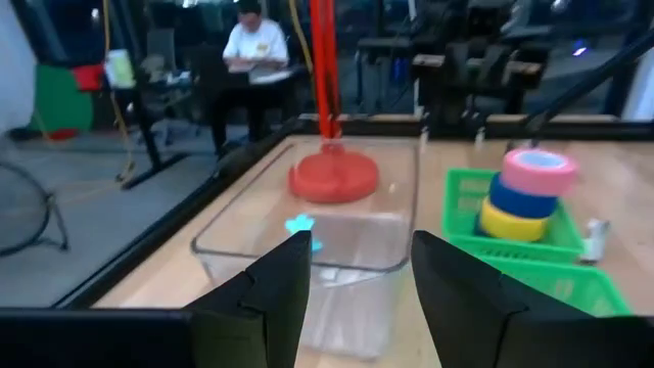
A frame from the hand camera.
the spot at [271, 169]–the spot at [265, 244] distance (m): 0.240
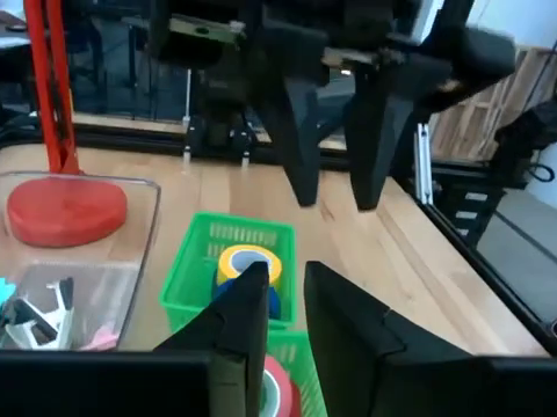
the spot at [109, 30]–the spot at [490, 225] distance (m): 3.376
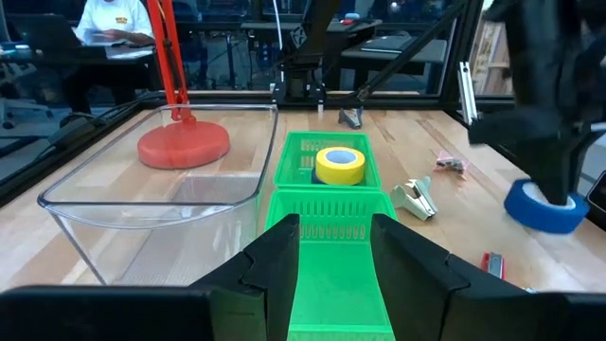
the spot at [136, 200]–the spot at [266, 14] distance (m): 1.233
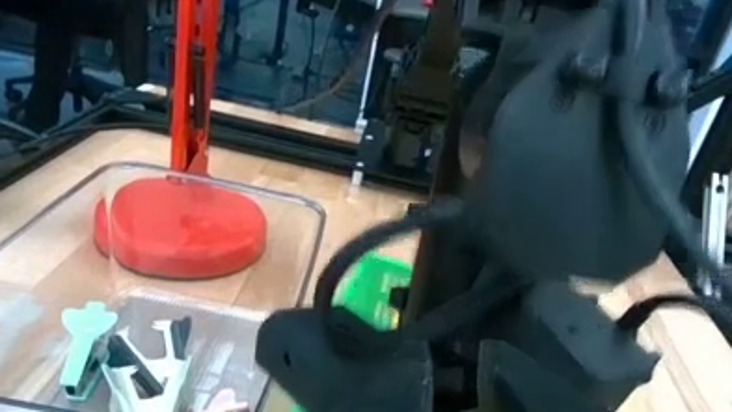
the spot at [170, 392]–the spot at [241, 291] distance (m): 0.155
